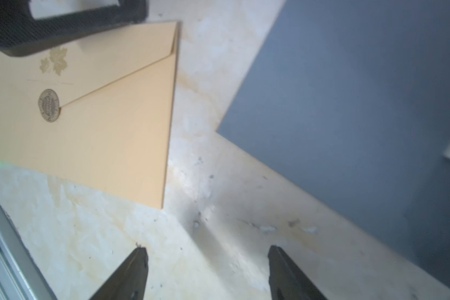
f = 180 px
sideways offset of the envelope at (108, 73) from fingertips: 7.1 cm to the left
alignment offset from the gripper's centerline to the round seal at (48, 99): 13.1 cm to the left, then 5.4 cm up
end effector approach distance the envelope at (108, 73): 7.1 cm
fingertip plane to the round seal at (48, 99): 8.4 cm
